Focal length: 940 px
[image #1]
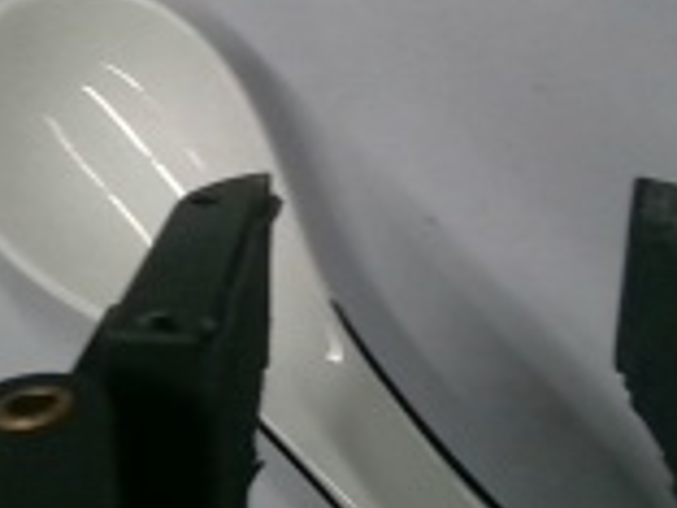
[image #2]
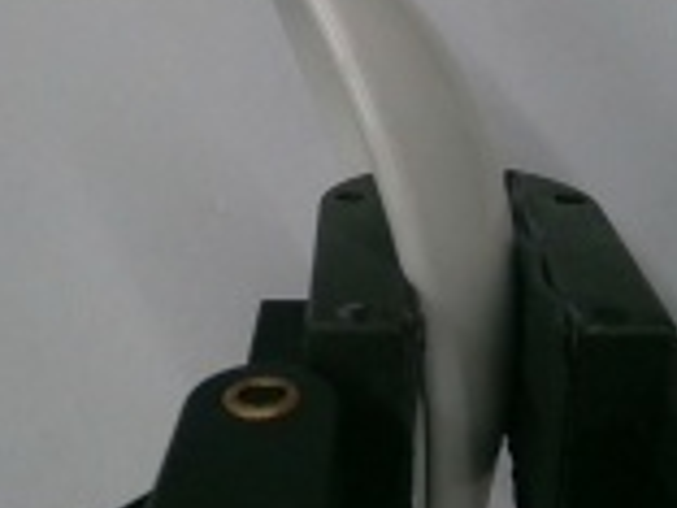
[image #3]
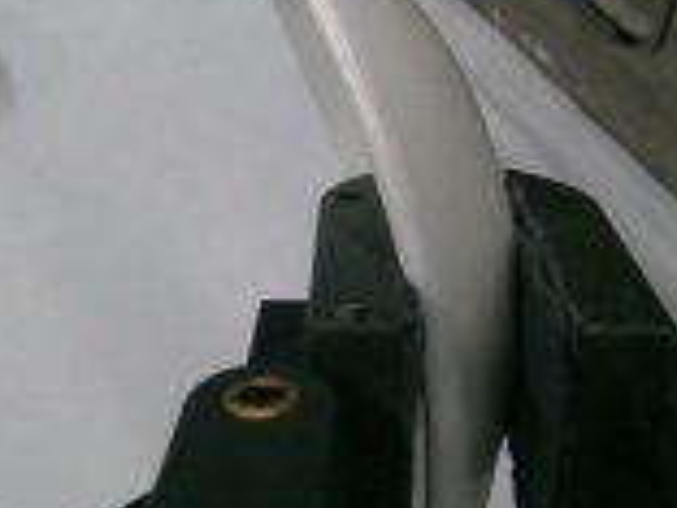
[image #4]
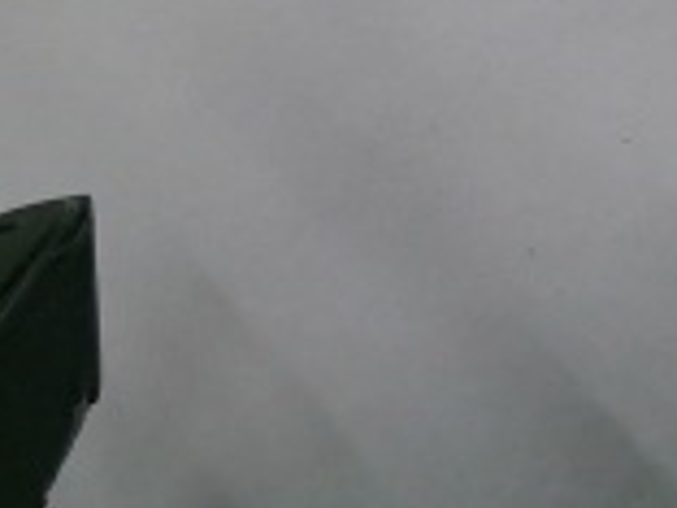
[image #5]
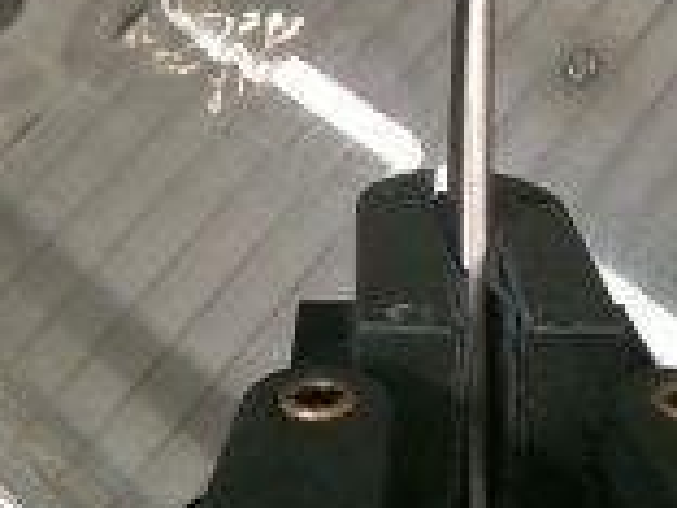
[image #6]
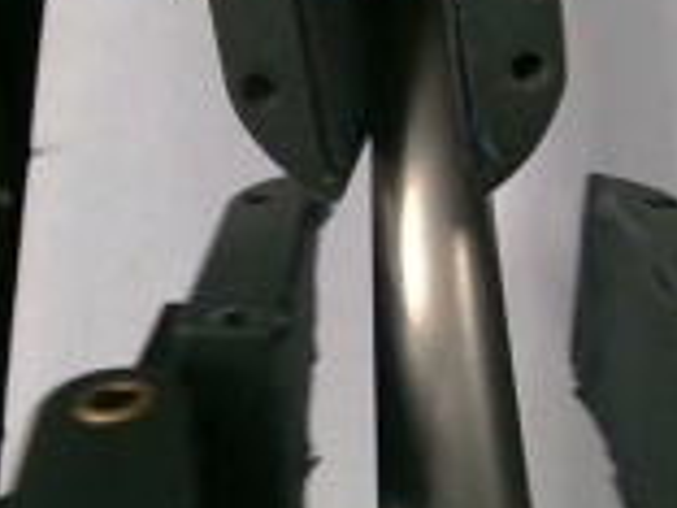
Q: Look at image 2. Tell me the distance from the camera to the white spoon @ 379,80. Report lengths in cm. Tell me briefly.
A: 9.2 centimetres from the camera.
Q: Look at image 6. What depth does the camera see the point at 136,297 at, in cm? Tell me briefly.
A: About 16.3 centimetres from the camera.
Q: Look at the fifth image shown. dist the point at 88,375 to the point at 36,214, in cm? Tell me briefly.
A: About 3.2 centimetres apart.
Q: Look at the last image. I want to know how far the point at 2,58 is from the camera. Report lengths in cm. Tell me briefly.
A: About 24.4 centimetres.
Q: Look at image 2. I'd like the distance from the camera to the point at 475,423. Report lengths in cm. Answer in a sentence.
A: I'd estimate 8.5 centimetres.
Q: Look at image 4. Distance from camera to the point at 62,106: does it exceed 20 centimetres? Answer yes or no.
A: no
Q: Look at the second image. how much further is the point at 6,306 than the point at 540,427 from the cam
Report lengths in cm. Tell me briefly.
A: Around 7.0 centimetres deeper.
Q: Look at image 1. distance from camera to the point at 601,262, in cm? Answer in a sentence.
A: It's roughly 12.9 centimetres from the lens.
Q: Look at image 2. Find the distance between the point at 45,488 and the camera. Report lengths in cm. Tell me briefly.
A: 14.0 centimetres from the camera.
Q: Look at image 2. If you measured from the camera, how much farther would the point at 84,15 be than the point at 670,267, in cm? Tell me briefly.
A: 2.7 centimetres, approximately.
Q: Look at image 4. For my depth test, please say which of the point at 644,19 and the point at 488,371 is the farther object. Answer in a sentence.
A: The point at 644,19 is deeper.
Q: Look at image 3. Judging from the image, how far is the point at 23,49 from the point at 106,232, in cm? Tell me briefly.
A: Roughly 5.7 centimetres.
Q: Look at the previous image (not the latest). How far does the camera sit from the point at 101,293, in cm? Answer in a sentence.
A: It's roughly 17.5 centimetres from the lens.
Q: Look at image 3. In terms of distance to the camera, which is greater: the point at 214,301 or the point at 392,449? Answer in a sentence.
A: I think the point at 214,301.
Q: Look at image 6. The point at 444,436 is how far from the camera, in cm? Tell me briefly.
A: Approximately 7.7 centimetres.
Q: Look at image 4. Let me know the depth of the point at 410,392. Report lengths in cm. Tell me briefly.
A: Roughly 12.4 centimetres.
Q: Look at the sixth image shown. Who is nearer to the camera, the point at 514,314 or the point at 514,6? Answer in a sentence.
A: The point at 514,6 is nearer the lens.
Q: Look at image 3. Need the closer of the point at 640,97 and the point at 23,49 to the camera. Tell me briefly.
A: The point at 640,97, it seems.
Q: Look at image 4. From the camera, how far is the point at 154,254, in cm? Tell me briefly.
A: Close to 13.3 centimetres.
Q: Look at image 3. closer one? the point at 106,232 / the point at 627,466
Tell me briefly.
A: Closer: the point at 627,466
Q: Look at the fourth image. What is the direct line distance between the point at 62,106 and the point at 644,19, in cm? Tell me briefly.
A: Roughly 9.6 centimetres.
